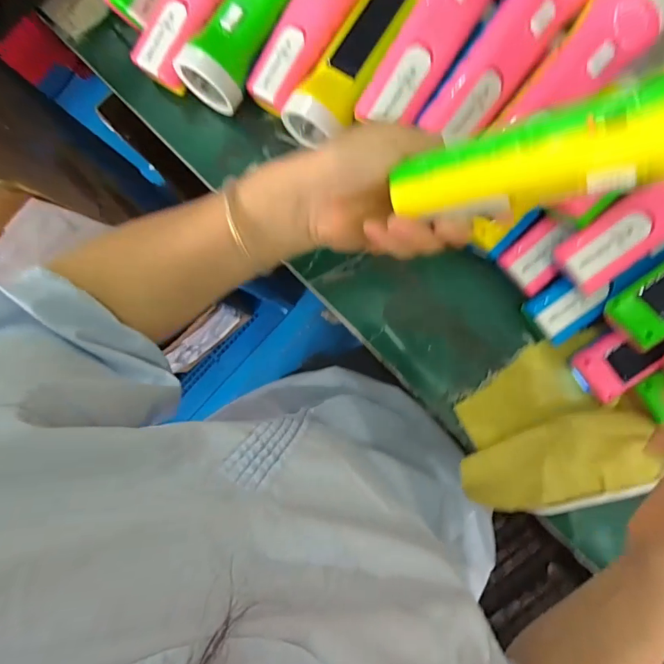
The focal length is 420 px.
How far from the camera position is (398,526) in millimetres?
261

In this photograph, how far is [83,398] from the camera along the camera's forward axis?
0.685 ft

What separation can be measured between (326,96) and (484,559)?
475mm

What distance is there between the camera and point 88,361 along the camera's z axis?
26.5 cm

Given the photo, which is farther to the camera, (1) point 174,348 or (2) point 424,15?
(1) point 174,348

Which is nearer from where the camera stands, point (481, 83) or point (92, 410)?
point (92, 410)

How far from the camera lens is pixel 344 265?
1.210 feet

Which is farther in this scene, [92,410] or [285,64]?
[285,64]

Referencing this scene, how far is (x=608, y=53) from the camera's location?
10.43 inches

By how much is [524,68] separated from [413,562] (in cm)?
33.5

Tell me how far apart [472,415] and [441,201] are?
19.7 cm

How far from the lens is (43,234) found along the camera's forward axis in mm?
382

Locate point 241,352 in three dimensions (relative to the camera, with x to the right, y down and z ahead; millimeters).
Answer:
(-226, 55, 1126)

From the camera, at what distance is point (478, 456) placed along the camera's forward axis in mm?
335

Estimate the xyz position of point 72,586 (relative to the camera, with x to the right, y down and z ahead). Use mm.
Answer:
(-81, 81, 145)

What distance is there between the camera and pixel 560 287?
0.31m

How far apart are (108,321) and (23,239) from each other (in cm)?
16.3

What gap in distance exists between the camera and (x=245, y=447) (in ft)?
0.73

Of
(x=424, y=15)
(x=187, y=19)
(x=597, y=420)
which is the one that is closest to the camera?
(x=424, y=15)

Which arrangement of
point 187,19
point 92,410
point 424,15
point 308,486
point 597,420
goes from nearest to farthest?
point 92,410
point 308,486
point 424,15
point 597,420
point 187,19

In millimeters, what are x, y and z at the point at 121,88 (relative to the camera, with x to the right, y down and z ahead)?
(-184, -216, 397)

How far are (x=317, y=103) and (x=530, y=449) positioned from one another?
32.1 cm

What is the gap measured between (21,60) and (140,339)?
3.903 ft
